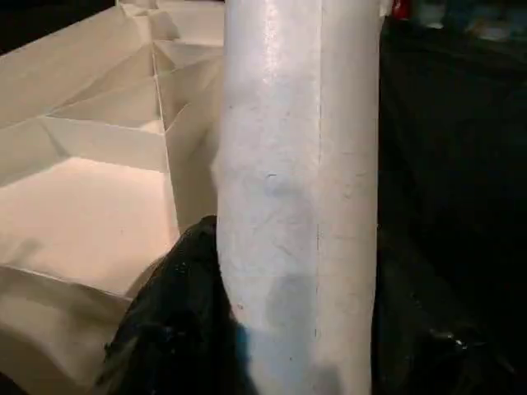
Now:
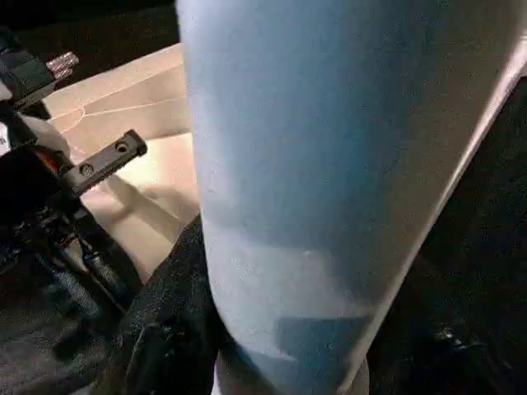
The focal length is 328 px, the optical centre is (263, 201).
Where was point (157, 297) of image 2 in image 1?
on the gripper
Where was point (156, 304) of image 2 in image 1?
on the gripper
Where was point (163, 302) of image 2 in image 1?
on the gripper
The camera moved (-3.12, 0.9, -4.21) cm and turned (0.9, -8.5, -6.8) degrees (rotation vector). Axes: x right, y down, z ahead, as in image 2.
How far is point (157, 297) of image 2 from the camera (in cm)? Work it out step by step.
In image 1: it moves with the camera, so can't triangulate
Estimated depth: about 6.8 cm
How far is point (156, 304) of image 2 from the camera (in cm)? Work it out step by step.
In image 1: it moves with the camera, so can't triangulate
Estimated depth: about 6.6 cm
